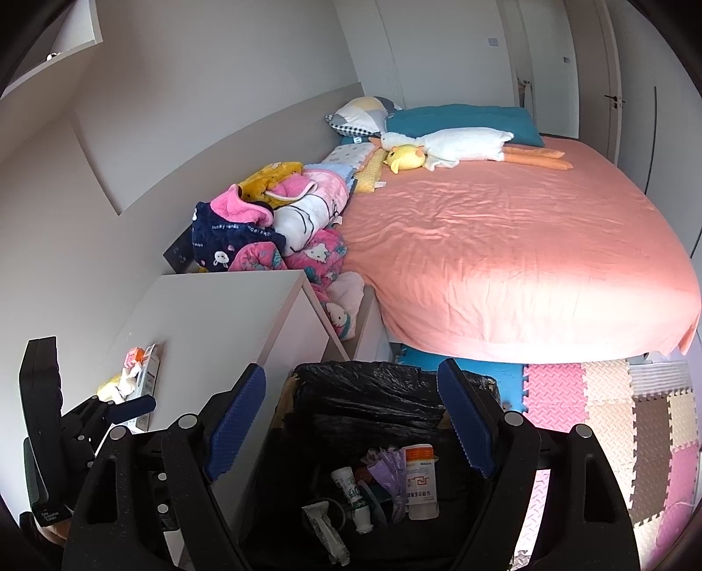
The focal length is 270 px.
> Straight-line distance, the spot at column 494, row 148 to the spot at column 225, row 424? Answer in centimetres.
My estimate is 155.5 centimetres.
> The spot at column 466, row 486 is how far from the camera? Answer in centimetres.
The spot at column 466, row 486 sits about 36.4 centimetres away.
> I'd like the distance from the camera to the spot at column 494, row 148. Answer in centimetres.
Looks like 112.6 centimetres.
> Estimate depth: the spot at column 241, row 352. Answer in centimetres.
35.7 centimetres from the camera.
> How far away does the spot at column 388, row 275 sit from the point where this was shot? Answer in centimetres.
Close to 81.7 centimetres.
